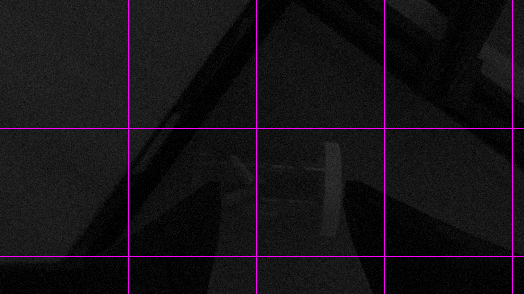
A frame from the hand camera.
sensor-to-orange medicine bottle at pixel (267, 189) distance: 0.13 m
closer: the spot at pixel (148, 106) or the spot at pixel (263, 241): the spot at pixel (148, 106)
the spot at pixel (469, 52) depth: 0.13 m
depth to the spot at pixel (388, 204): 0.08 m
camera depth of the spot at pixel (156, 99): 0.13 m
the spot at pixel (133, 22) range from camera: 0.13 m
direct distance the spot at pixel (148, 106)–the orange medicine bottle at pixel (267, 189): 0.06 m
